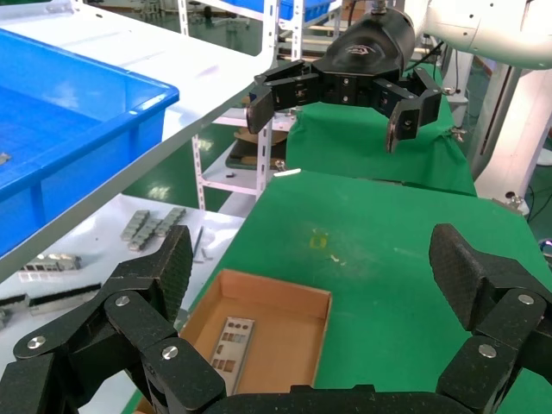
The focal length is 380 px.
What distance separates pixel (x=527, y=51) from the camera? about 499 mm
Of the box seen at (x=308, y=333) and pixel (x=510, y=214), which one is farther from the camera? pixel (x=510, y=214)
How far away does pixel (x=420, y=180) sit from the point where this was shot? about 1412 mm
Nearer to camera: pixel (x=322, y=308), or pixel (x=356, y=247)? pixel (x=322, y=308)
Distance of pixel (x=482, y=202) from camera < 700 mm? nope
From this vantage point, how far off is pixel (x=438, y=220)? about 821 mm
